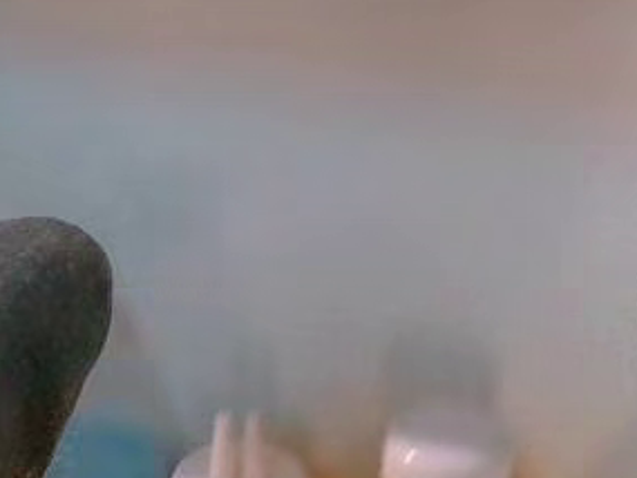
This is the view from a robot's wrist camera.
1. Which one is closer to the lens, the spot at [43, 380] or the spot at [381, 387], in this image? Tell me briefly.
The spot at [43, 380] is closer.
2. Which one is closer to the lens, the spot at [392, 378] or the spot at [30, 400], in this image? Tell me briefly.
The spot at [30, 400] is closer.
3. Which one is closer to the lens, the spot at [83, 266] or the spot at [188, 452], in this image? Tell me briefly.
The spot at [83, 266] is closer.
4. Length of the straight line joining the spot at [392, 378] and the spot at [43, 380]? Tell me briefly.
That's roughly 148 mm.
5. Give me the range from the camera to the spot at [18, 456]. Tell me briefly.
About 75 mm from the camera.
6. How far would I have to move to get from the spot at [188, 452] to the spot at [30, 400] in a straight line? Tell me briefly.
That's roughly 180 mm.
